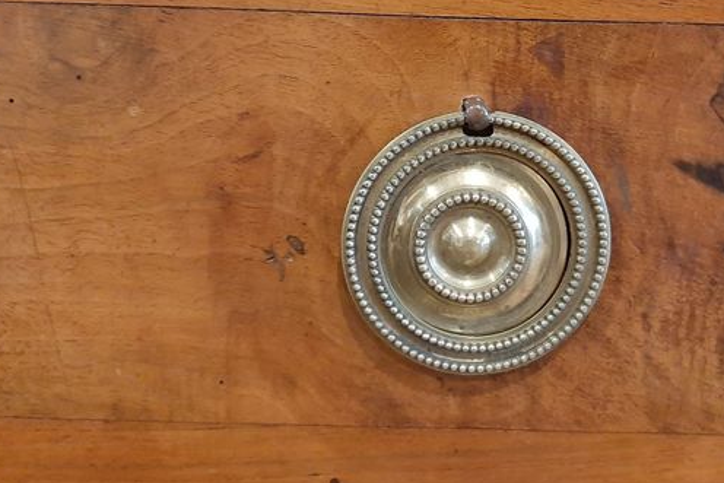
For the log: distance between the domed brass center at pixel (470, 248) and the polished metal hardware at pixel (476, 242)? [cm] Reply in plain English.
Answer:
Somewhere around 0.2 centimeters.
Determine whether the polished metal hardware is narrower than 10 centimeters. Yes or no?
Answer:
Yes.
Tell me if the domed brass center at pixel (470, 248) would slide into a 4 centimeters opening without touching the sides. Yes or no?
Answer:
Yes.
